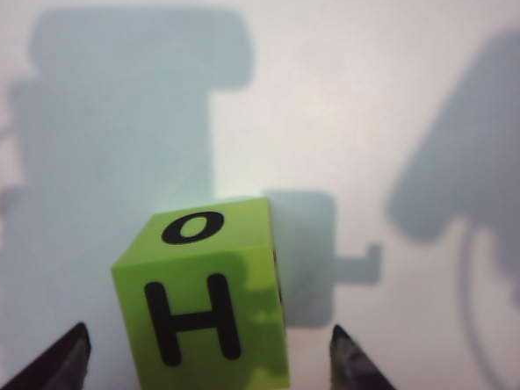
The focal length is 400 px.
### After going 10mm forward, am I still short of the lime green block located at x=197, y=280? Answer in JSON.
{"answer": true}

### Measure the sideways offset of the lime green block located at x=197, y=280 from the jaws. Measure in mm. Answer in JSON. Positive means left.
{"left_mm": 6}

